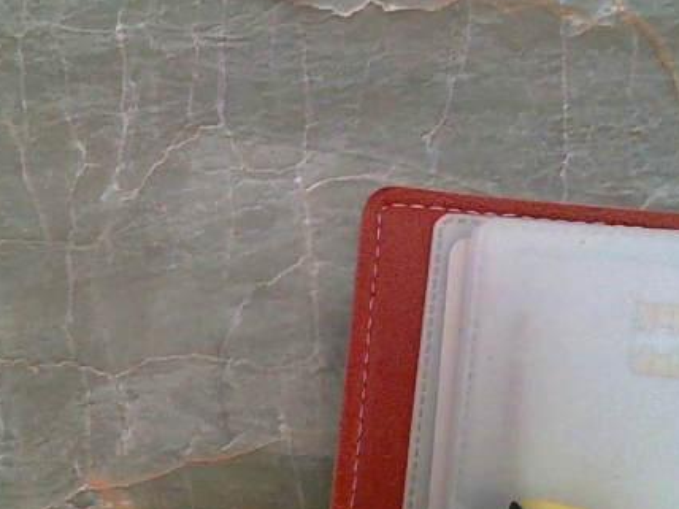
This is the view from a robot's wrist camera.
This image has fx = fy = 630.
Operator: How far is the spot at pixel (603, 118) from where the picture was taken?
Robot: 4.4 inches
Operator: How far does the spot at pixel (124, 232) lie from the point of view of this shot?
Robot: 4.6 inches
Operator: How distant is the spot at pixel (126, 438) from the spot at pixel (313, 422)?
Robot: 1.4 inches
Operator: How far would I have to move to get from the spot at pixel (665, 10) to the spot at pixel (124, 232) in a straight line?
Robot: 4.1 inches
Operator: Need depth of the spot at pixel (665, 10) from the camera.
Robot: 4.4 inches
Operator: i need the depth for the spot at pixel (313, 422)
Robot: 4.2 inches
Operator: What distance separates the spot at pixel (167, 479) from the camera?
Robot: 4.3 inches
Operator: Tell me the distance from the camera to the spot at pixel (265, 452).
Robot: 4.2 inches
